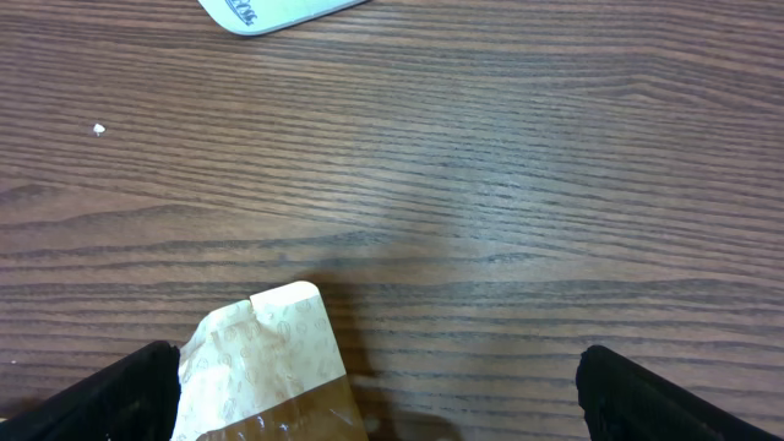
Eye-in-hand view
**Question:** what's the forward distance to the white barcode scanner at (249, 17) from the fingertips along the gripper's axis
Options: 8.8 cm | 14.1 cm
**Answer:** 14.1 cm

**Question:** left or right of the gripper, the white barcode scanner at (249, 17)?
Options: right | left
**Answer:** left

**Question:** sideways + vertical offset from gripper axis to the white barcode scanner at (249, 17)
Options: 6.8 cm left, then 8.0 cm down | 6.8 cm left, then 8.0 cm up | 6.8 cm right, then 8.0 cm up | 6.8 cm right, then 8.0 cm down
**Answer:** 6.8 cm left, then 8.0 cm up

